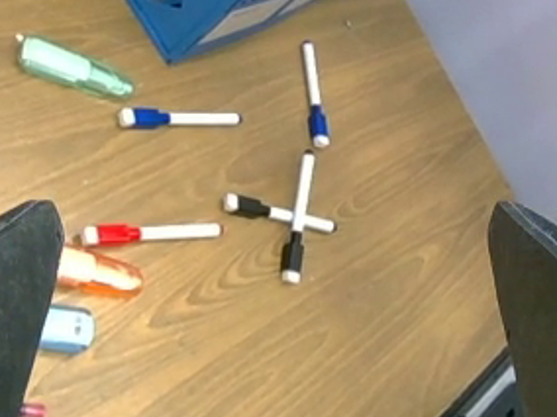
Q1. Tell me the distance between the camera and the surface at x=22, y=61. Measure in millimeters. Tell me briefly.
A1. Estimated at 526 mm.

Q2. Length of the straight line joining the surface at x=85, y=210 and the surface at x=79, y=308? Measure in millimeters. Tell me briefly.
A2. Just about 72 mm.

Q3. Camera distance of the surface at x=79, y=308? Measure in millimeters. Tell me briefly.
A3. Approximately 487 mm.

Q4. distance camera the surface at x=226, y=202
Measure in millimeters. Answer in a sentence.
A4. I'd say 594 mm.

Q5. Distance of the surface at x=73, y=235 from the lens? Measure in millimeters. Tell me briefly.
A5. 516 mm, roughly.

